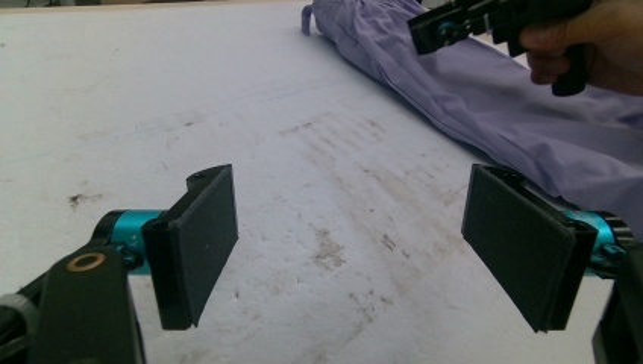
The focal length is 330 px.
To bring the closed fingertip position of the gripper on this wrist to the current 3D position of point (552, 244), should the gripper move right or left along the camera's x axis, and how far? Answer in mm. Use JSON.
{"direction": "right", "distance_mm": 40}

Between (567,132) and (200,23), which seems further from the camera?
(200,23)

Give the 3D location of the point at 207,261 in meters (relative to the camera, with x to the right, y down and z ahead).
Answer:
(-0.028, 0.020, 0.081)

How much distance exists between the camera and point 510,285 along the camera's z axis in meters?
0.08

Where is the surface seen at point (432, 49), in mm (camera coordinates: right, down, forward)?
(89, -106, 261)

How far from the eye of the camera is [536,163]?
21.0cm

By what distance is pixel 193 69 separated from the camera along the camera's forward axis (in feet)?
0.84

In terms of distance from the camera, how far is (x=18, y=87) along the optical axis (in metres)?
0.20

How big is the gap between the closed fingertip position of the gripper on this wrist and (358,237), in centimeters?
5.2

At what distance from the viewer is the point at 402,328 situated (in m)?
0.13

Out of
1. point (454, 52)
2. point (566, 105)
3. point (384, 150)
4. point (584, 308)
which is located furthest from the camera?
point (454, 52)

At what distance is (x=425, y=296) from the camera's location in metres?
0.14

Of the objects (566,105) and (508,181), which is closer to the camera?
(508,181)

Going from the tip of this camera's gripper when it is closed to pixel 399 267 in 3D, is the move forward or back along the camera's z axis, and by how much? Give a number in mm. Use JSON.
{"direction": "forward", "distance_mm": 38}

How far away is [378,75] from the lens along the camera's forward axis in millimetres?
282

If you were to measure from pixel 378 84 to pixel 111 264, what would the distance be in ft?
0.87

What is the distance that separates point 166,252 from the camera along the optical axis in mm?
68

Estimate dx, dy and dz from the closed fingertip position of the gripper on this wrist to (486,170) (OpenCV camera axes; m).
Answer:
(0.038, -0.011, -0.018)

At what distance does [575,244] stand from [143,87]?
0.25 metres

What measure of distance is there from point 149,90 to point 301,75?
0.12m

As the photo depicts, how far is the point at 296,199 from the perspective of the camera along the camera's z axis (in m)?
0.17

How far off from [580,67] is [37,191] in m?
0.37

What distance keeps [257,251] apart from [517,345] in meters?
0.12

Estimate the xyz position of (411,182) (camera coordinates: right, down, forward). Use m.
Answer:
(0.054, 0.000, 0.197)

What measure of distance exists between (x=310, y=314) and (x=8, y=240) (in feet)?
0.41

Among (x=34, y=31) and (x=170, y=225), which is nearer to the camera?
(x=170, y=225)

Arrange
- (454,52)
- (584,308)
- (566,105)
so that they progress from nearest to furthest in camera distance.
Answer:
(584,308) < (566,105) < (454,52)
